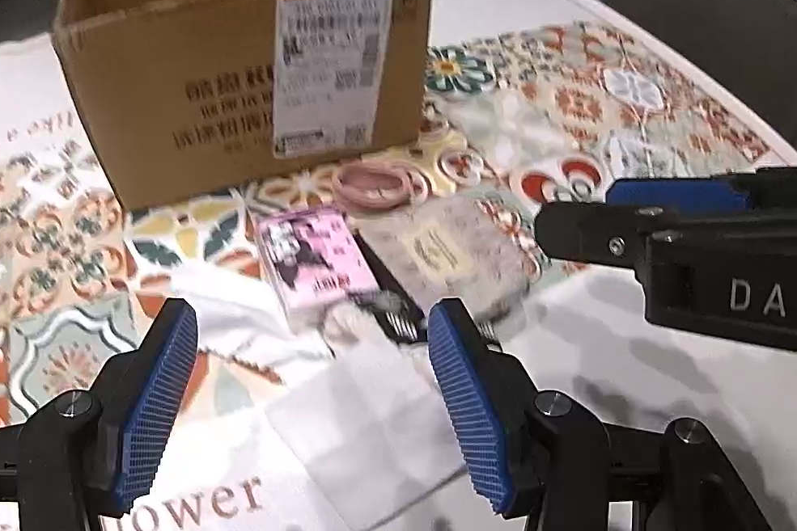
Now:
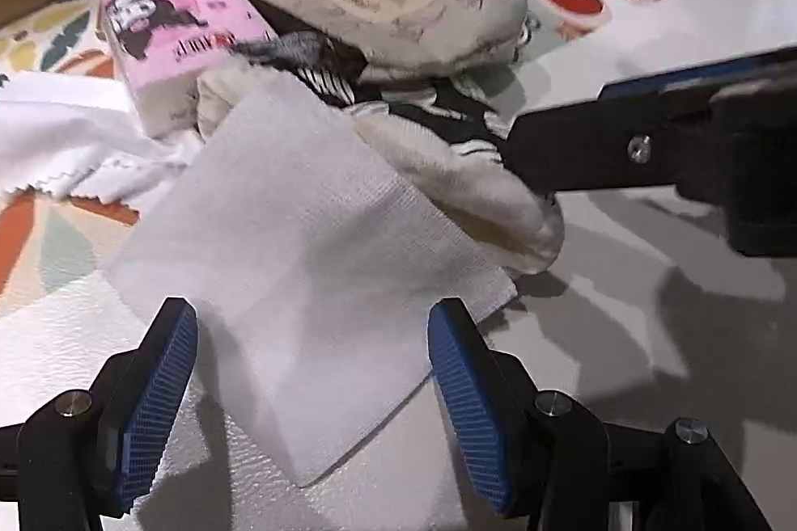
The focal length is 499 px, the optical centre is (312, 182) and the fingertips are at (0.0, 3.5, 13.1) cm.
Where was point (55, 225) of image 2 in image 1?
[223, 375]
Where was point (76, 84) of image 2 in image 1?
[236, 281]
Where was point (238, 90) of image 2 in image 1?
[355, 333]
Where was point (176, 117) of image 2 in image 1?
[310, 324]
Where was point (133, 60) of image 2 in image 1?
[286, 287]
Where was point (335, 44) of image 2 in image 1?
[410, 306]
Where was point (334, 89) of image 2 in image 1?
[406, 331]
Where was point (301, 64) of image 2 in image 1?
[389, 312]
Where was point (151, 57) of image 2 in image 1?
[298, 288]
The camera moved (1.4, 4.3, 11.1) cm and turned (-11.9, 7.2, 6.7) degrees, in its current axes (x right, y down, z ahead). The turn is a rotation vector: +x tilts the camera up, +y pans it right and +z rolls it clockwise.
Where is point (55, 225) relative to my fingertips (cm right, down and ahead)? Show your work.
Same point in image 1: (223, 375)
Lens distortion: too large to triangulate
Depth by eye ≈ 14.8 cm
Right of the camera ≈ -8.4 cm
Down from the camera ≈ 1.4 cm
Offset = (right, down, depth) - fingertips = (-8.4, 1.4, 14.8) - (0.0, 3.5, 13.1) = (-8.4, -2.1, 1.7) cm
If I closed now, would that point be between the fingertips? no
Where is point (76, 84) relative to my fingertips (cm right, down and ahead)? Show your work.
Same point in image 1: (236, 281)
Lens distortion: too large to triangulate
Depth by eye ≈ 17.6 cm
Right of the camera ≈ -9.2 cm
Down from the camera ≈ -3.8 cm
Offset = (right, down, depth) - fingertips = (-9.2, -3.8, 17.6) - (0.0, 3.5, 13.1) = (-9.2, -7.3, 4.5) cm
If I closed now, would that point be between the fingertips? no
